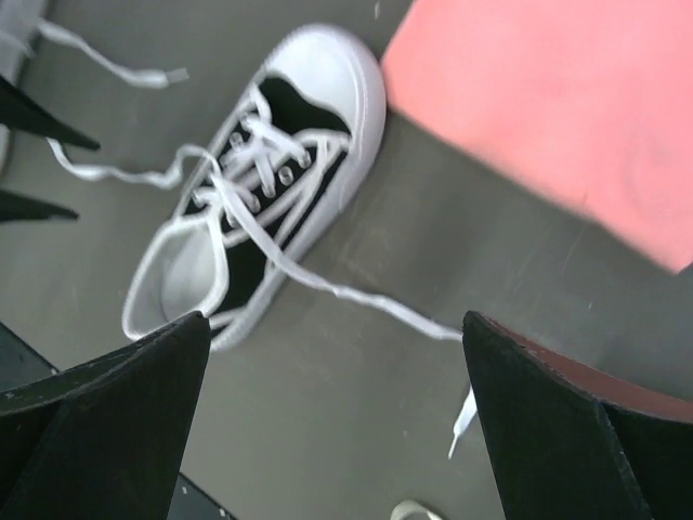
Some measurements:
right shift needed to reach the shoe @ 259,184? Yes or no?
No

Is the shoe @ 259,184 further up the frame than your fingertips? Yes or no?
Yes.

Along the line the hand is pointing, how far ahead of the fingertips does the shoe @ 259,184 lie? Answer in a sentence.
The remaining forward travel before the fingers are even with the shoe @ 259,184 is 13.0 centimetres.

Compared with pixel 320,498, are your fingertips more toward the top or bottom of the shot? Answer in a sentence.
The fingertips are nearer the top of the shot than pixel 320,498.

